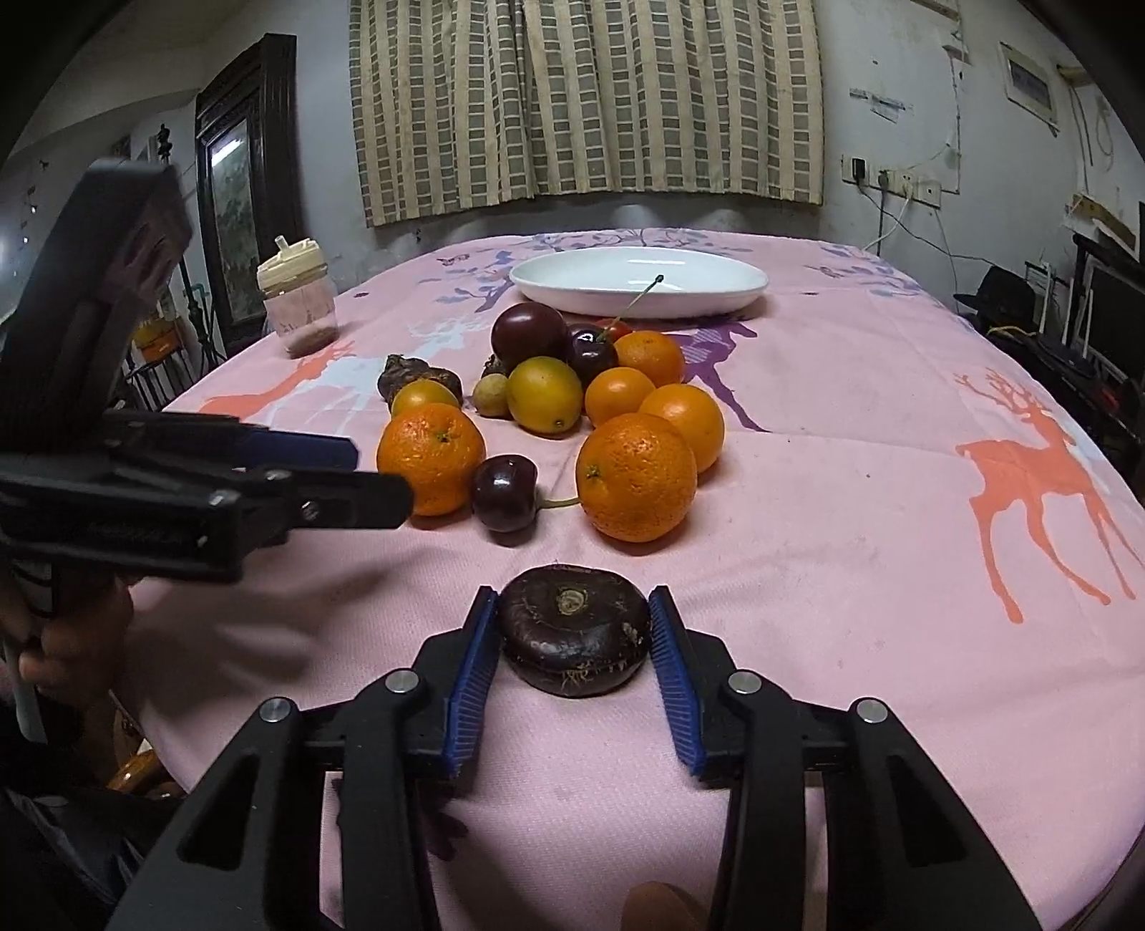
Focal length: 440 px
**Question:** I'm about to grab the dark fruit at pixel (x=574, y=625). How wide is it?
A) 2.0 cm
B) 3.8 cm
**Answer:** B)

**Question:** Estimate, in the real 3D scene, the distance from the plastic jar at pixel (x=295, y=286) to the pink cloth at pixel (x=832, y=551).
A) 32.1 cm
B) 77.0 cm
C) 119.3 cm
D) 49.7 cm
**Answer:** D)

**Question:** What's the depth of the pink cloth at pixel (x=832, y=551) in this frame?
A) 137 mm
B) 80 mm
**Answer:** A)

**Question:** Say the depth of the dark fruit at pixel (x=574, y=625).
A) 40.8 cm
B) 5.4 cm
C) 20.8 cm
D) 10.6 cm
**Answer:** D)

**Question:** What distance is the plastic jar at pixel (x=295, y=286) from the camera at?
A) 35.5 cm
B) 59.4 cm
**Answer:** A)

